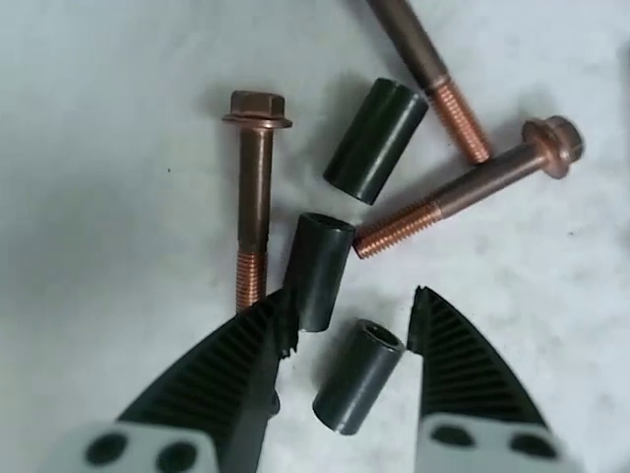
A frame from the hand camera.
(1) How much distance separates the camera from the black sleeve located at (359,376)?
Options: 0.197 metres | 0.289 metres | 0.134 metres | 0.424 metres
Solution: 0.134 metres
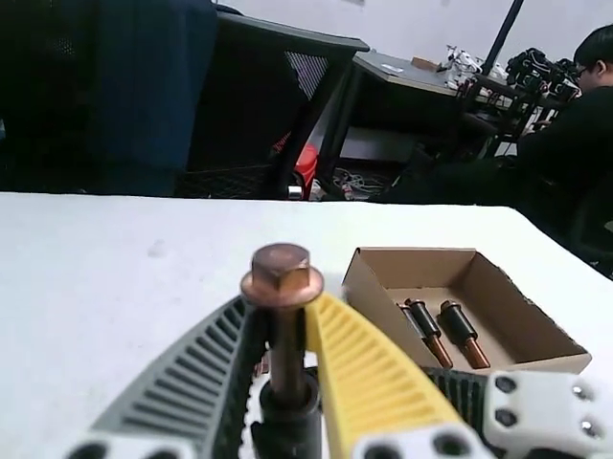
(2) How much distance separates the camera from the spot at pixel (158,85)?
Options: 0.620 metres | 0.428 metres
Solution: 0.428 metres
